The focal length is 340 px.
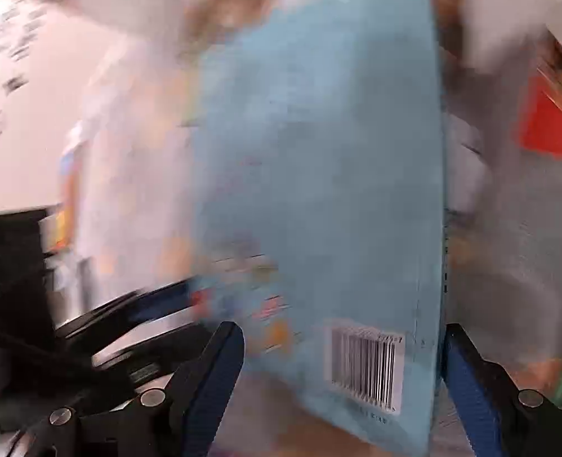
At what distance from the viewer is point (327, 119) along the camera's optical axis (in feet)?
0.53

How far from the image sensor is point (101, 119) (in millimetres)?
627

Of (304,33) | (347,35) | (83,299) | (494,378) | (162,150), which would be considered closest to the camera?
(494,378)

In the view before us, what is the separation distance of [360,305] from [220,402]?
0.254ft

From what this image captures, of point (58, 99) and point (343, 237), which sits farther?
point (58, 99)

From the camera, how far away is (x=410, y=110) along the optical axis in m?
0.13

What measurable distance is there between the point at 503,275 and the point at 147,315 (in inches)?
8.82

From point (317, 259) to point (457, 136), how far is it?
88 mm

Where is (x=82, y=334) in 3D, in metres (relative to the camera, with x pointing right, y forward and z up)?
(-0.132, 0.188, -0.066)

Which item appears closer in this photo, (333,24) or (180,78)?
(333,24)

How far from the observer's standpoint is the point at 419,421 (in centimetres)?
10.6

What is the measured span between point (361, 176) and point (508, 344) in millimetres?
97

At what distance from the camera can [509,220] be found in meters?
0.12

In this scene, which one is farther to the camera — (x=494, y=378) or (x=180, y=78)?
(x=180, y=78)

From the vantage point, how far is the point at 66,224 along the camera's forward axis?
679 mm

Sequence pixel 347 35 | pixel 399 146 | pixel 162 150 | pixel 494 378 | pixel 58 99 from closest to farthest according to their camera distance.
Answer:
pixel 494 378 → pixel 399 146 → pixel 347 35 → pixel 162 150 → pixel 58 99

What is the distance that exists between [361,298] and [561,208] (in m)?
0.09

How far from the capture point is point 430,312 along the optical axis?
113 mm

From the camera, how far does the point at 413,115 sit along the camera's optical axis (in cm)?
12.7

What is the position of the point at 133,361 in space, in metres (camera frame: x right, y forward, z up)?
(-0.072, 0.144, -0.062)

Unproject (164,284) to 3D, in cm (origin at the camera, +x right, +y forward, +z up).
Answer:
(-11.2, 31.1, -5.2)

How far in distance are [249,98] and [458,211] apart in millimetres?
150

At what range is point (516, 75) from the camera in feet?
0.38
